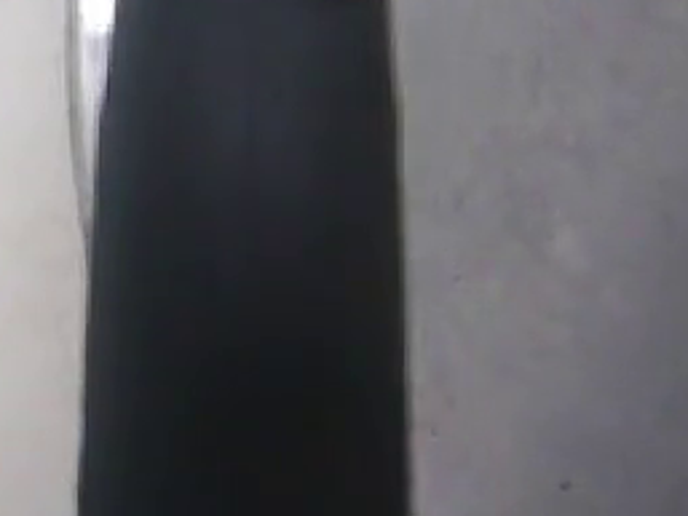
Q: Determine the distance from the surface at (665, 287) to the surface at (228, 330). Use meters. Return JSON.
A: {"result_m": 0.072}
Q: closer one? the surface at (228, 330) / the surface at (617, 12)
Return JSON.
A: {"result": "surface at (228, 330)"}
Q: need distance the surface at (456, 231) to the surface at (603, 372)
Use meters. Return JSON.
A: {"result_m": 0.026}
